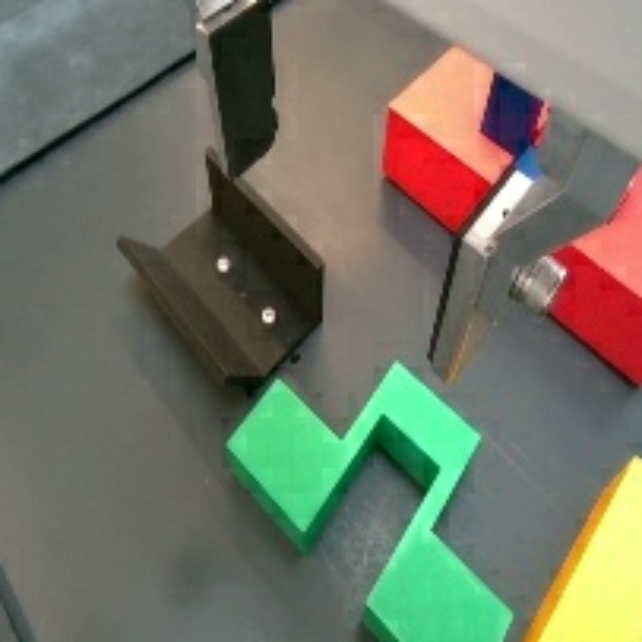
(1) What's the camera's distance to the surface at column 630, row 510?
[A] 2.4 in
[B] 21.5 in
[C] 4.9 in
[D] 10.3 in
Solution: D
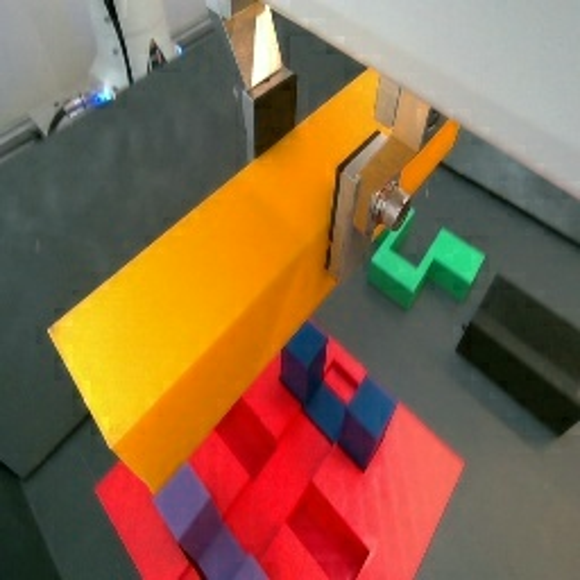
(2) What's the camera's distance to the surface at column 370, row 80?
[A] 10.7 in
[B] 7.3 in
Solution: B
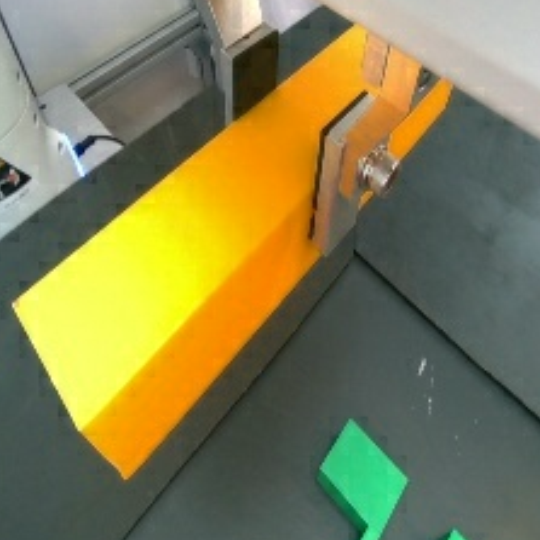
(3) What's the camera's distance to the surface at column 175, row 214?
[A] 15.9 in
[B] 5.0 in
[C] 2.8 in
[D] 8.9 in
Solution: B
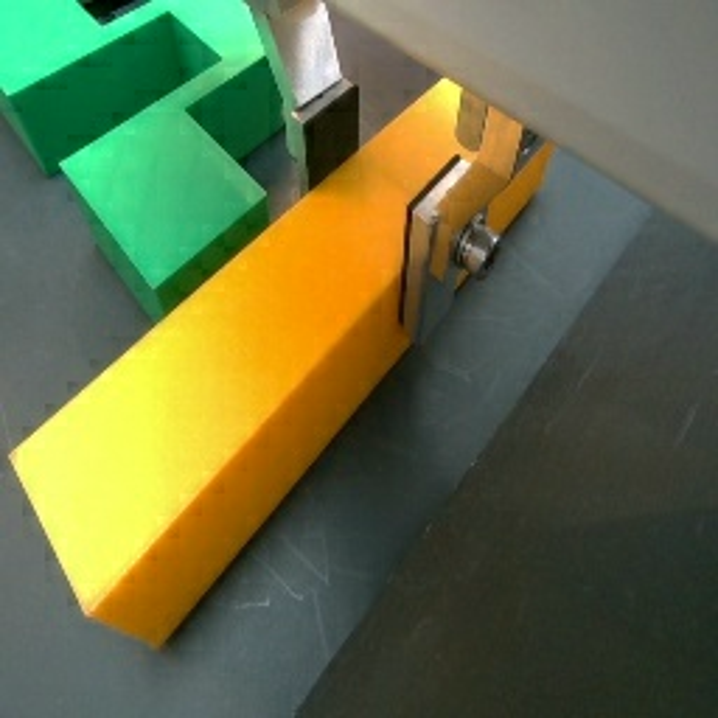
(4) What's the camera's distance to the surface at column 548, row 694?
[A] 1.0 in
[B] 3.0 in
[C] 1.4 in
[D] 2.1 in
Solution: B
